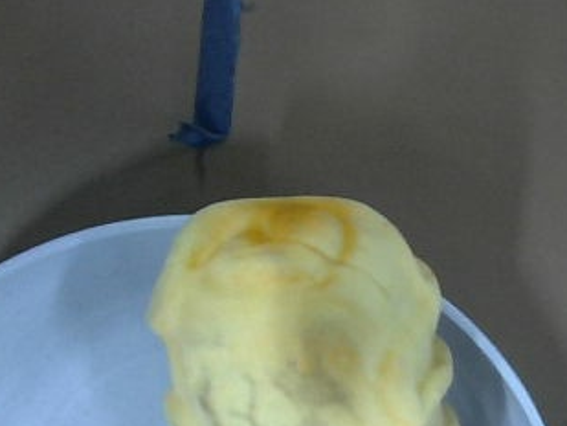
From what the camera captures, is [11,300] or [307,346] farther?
[11,300]

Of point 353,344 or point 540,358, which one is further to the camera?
point 540,358

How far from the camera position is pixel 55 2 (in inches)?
9.10

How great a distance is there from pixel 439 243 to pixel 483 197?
0.059 feet

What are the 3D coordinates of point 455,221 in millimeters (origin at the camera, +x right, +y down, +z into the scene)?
(48, 2, 236)

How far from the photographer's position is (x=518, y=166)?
0.231 m

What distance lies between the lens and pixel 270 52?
23.0 centimetres

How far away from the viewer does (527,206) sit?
0.765 ft

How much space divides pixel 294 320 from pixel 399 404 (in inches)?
1.17

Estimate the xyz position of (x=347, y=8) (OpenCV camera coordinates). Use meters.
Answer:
(0.017, -0.054, 0.225)

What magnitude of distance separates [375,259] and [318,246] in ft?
0.040

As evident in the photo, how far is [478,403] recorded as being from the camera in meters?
0.238

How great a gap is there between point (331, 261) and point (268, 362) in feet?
0.081

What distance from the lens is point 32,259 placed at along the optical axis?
21.7 centimetres

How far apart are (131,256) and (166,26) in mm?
61

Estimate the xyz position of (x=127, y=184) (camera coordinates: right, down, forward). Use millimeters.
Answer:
(-42, -8, 241)

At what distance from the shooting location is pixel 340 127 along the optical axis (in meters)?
0.232

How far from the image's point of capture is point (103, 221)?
24.4 centimetres

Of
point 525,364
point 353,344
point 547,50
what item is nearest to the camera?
point 353,344

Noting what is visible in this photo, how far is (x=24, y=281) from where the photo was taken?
0.225 metres

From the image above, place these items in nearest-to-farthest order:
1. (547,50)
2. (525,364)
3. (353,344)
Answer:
(353,344)
(547,50)
(525,364)

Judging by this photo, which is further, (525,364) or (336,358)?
(525,364)

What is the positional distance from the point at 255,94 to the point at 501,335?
9.8 centimetres
